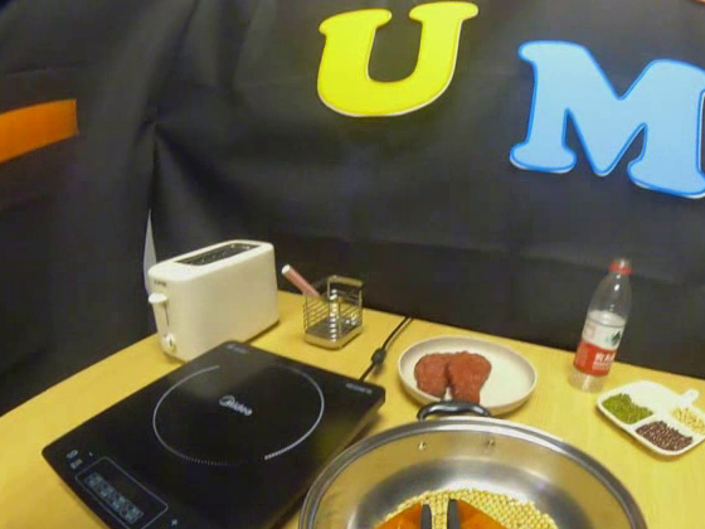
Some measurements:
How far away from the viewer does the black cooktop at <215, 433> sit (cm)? 35.0 centimetres
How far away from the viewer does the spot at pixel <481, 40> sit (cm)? 64.2 centimetres
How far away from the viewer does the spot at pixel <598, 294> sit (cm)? 51.5 centimetres
